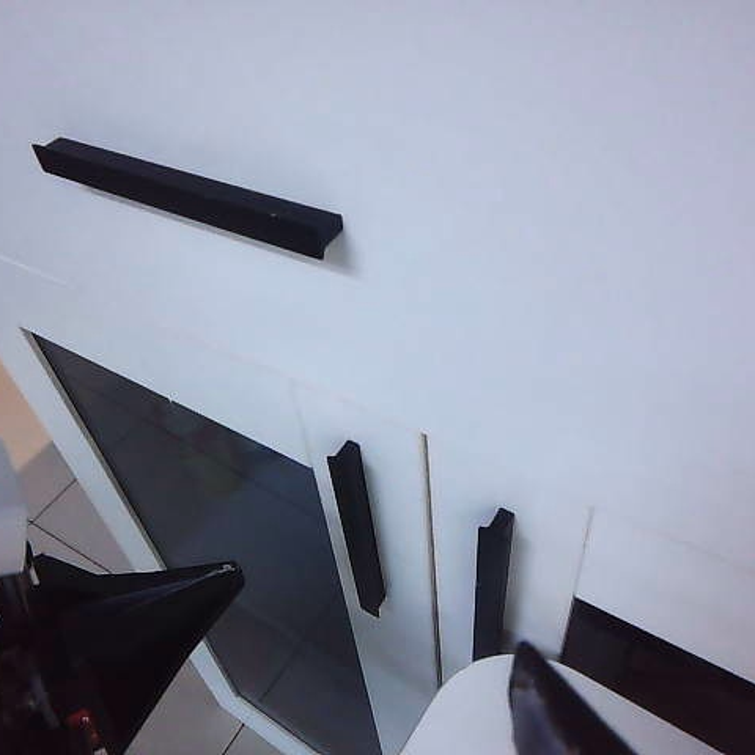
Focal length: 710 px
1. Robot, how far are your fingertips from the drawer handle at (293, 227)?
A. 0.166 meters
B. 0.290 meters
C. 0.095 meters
A
